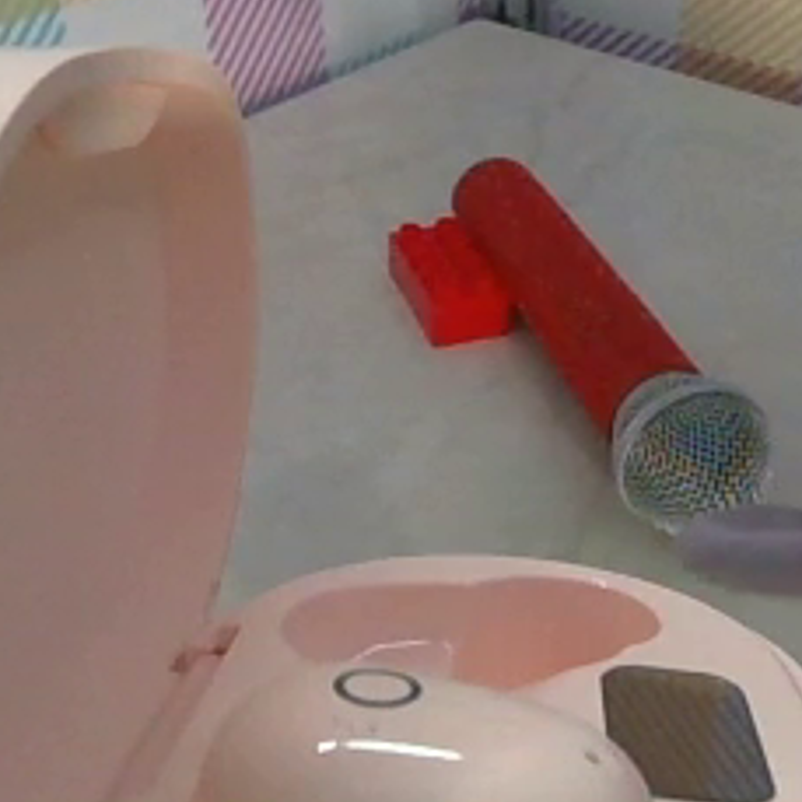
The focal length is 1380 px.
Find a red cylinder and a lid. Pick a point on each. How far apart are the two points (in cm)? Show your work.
Red cylinder: at (583, 309), depth ≈ 49.8 cm
Lid: at (29, 548), depth ≈ 7.2 cm
Gap across the image ≈ 6.1 cm
Depth gap = 49.8 − 7.2 = 42.6 cm
Total distance = √(gap across the image² + depth gap²) = √(6.1² + 42.6²) = 43.0 cm
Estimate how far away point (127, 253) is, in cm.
8.3
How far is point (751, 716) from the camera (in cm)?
7.7
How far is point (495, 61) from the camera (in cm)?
80.8
